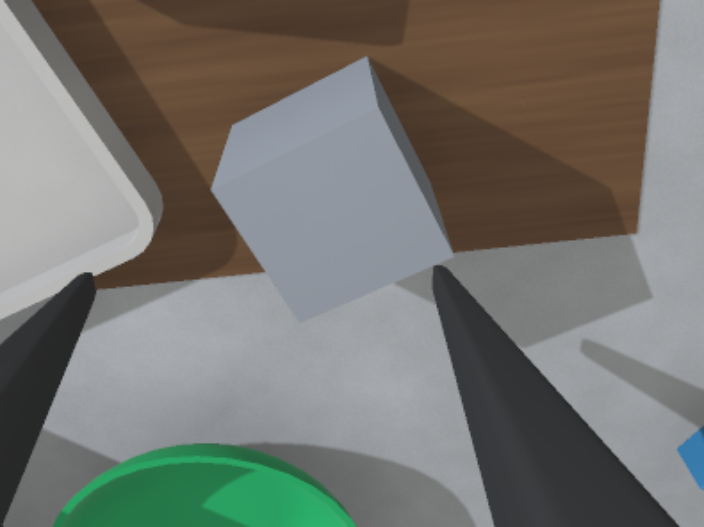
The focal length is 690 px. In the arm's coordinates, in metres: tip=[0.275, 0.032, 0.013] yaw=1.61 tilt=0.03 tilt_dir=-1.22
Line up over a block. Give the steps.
Block: pixel (330, 193)
Going straight down, the gripper lands at: (274, 203)
Gap right in the picture ≈ 0.014 m
Gap up in the picture ≈ 0.003 m
Picture right, in the arm's axes = (cos(yaw), sin(yaw)) = (cos(1.61), sin(1.61)) = (-0.039, 0.999)
Picture up, in the arm's axes = (-sin(yaw), cos(yaw)) = (-0.999, -0.039)
Move = gap right * picture right + gap up * picture up = 0.014 * (-0.039, 0.999) + 0.003 * (-0.999, -0.039) = (-0.004, 0.014) m
Goal = tip + move = (0.275, 0.032) + (-0.004, 0.014) = (0.271, 0.046) m
Length of the move = sqrt((-0.004)^2 + 0.014^2) = 0.015 m
Lined up already (within 0.02 m)? 0.015 < 0.02, so yes
